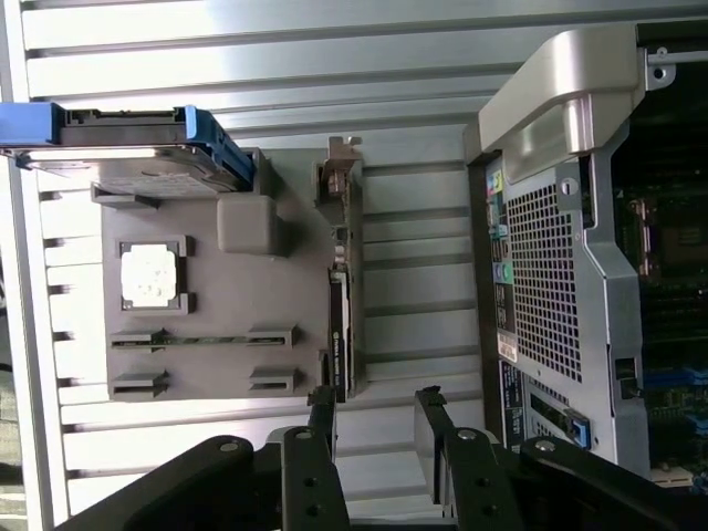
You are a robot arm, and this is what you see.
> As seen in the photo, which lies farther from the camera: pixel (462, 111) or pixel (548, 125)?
pixel (462, 111)
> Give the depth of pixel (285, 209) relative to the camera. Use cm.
36.5
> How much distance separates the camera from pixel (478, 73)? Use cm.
36.9
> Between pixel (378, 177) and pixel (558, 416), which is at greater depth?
pixel (378, 177)
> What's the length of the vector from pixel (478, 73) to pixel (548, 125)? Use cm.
15.8
